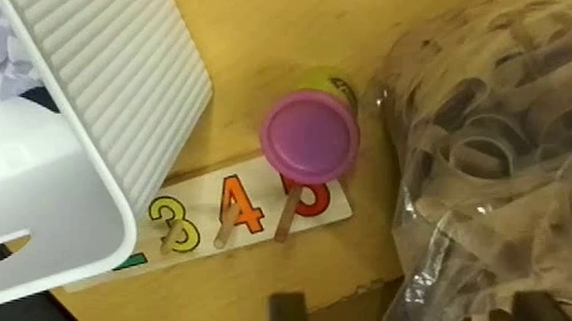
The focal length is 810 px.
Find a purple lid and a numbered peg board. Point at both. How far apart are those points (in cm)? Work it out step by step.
Purple lid: at (307, 127), depth ≈ 41.5 cm
Numbered peg board: at (190, 202), depth ≈ 50.7 cm
Offset across the image ≈ 7.6 cm
Depth offset = 50.7 − 41.5 = 9.2 cm
Straight-line distance = √(offset across the image² + depth offset²) = √(7.6² + 9.2²) = 11.9 cm
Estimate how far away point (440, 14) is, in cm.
41.1
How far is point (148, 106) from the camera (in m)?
0.38
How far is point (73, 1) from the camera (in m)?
0.34
